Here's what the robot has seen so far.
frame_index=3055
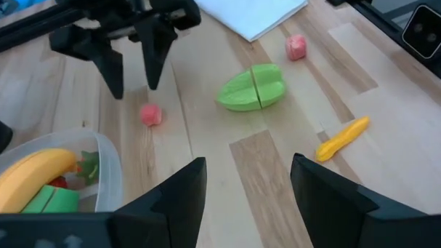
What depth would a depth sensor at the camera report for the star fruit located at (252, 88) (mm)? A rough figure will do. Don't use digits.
Two hundred fifty millimetres
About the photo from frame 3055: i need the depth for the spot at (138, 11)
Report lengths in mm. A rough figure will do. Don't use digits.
Two hundred seventy-eight millimetres
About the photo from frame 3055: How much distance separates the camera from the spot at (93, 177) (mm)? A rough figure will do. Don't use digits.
Two hundred fifty-three millimetres
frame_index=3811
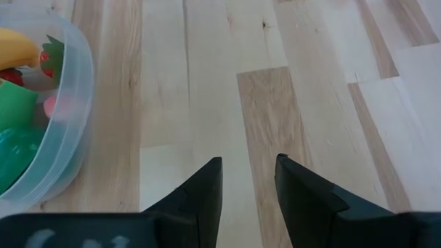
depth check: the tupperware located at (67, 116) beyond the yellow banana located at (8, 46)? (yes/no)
No
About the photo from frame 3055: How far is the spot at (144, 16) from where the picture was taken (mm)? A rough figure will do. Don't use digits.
Two hundred seventy-six millimetres
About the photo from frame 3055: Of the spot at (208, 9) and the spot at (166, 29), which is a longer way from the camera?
The spot at (208, 9)
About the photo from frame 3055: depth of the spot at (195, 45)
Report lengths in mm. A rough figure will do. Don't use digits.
Three hundred seventy-four millimetres
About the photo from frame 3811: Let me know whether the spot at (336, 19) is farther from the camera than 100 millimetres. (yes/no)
Yes
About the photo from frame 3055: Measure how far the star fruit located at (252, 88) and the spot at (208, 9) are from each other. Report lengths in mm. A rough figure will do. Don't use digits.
Two hundred thirty-two millimetres
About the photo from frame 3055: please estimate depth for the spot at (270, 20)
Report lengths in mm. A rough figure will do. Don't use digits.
Three hundred fifty millimetres
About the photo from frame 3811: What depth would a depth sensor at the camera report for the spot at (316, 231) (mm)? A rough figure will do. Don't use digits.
Sixty-six millimetres
